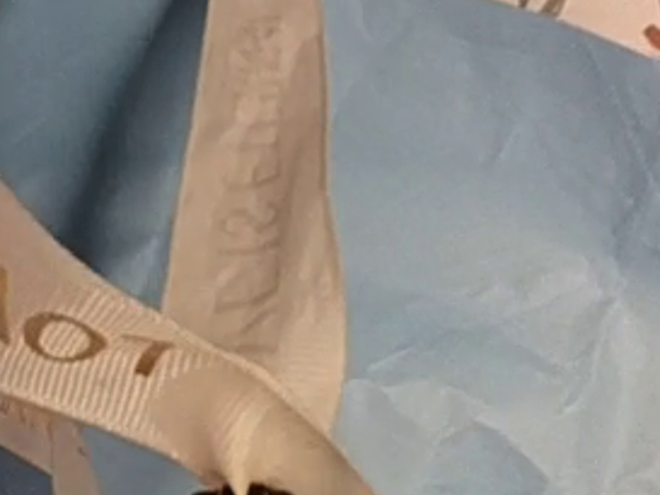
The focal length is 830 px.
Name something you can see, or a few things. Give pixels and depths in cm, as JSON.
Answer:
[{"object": "ribbon", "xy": [259, 167], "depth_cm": 20.3}, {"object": "paper", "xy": [562, 218], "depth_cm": 20.4}]

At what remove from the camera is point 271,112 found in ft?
0.668

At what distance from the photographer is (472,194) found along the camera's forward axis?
20.4 centimetres

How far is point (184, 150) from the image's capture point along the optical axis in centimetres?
20.5

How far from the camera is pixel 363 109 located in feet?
0.667

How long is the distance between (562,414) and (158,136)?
12.9cm

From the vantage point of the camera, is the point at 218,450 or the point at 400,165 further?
the point at 400,165

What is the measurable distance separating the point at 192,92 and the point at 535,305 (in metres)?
0.104

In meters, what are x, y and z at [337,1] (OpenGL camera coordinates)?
(0.002, 0.063, -0.206)

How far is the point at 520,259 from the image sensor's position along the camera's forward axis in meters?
0.206

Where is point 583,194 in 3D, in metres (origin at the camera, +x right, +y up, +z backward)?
(0.064, 0.012, -0.202)

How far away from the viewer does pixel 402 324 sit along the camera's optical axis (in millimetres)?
207

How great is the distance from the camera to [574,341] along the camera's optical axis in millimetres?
212

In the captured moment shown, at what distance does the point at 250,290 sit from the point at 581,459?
3.92 inches

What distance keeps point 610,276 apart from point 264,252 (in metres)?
0.089

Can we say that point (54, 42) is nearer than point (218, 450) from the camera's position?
No

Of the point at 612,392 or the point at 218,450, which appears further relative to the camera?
the point at 612,392

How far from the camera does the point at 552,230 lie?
0.672 feet
